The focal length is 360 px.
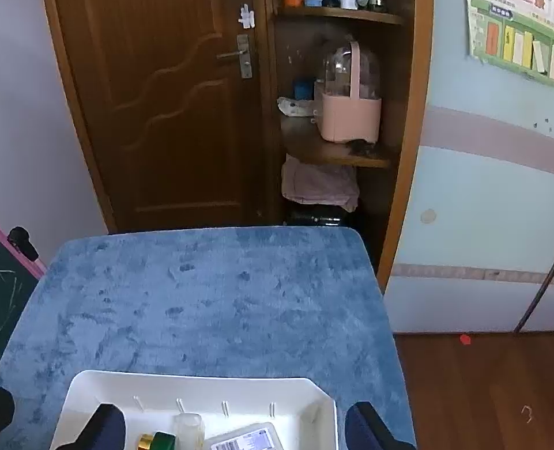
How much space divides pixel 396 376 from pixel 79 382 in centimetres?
41.9

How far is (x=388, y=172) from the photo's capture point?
96.6 cm

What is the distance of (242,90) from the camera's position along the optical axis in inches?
54.22

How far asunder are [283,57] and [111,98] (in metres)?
0.73

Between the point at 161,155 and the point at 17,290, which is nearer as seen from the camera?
the point at 17,290

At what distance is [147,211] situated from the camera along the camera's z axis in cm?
170.0

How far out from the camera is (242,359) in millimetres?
466

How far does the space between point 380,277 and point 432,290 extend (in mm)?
226

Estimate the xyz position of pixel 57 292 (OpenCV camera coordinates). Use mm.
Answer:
(-416, 111, 580)

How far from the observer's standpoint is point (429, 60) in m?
0.72

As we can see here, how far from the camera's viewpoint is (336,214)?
1269mm

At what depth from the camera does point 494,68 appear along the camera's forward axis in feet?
2.37

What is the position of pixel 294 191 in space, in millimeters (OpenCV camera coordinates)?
(61, -119, 1241)

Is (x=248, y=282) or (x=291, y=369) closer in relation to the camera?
(x=291, y=369)

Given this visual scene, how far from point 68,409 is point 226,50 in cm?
132.6

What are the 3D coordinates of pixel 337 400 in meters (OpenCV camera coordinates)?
(0.083, 0.220, 0.413)

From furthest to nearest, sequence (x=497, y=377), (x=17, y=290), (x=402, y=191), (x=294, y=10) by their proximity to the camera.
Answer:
(x=497, y=377)
(x=402, y=191)
(x=294, y=10)
(x=17, y=290)

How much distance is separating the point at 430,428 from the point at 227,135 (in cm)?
137.0

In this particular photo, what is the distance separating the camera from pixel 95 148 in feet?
4.89

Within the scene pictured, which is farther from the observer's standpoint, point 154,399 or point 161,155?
point 161,155

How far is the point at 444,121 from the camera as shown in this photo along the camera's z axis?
0.82 meters

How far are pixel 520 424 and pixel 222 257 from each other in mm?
1225

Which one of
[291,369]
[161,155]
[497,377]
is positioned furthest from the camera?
[161,155]
